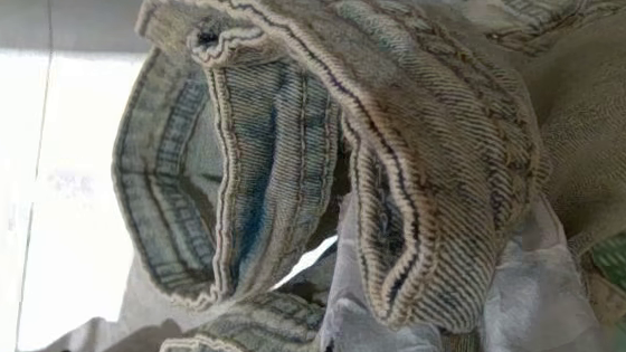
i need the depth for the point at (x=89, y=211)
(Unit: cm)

93.2

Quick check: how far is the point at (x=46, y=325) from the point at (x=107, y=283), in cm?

9.7

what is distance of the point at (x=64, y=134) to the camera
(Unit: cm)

94.5

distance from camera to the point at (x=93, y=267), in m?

0.927

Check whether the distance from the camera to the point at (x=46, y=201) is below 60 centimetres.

No.

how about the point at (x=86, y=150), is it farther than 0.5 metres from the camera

Yes.

